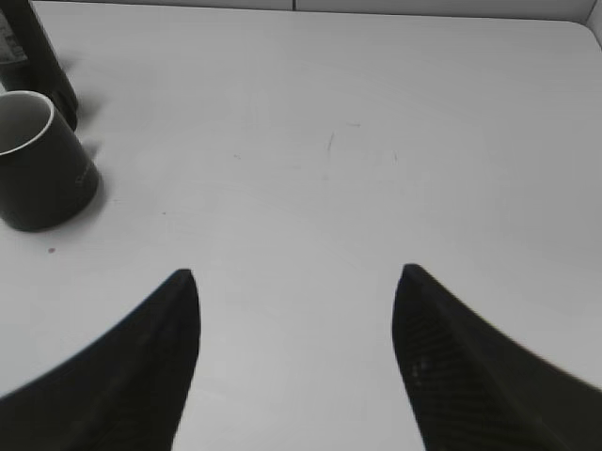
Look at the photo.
fingertip distance (the black mug at pixel (49, 178)) ... 33.1 cm.
